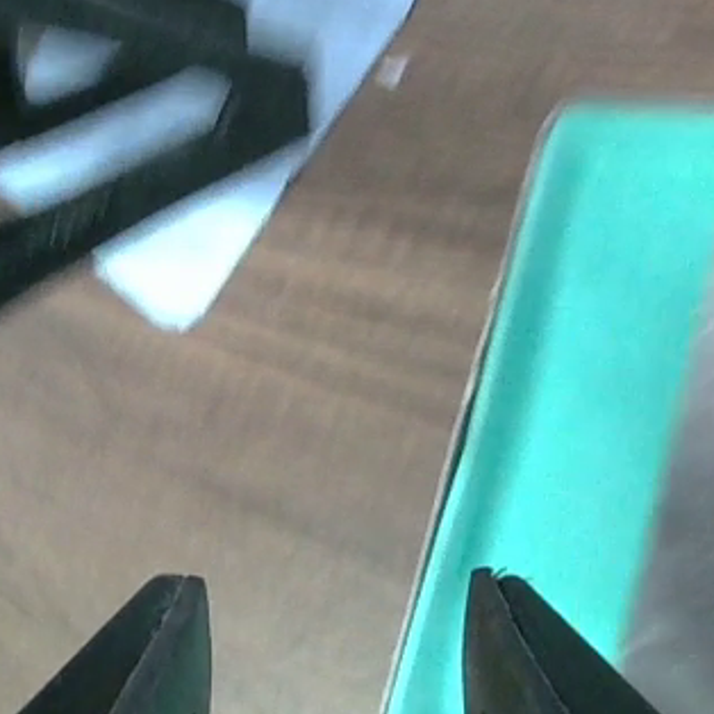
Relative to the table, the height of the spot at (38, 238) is 12.3 cm.
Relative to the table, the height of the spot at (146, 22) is 12.9 cm.
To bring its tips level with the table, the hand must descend 12.3 cm.
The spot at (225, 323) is 0.0 cm above the table.
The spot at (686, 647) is 8.5 cm above the table.
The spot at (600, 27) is 0.0 cm above the table.
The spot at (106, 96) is 6.7 cm above the table.
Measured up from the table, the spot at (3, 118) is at 7.7 cm.
